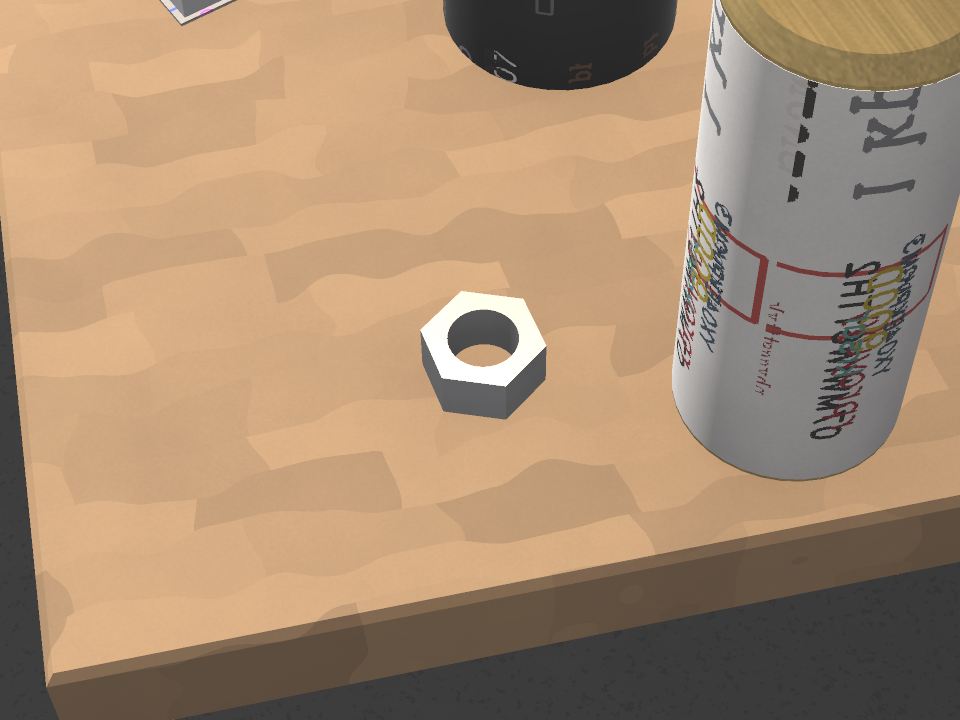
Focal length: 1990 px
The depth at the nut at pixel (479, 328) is 47.0 cm.
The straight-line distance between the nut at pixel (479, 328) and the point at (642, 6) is 9.7 cm.
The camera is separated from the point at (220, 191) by 50.5 cm.
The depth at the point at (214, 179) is 50.8 cm.
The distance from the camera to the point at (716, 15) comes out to 36.3 cm.
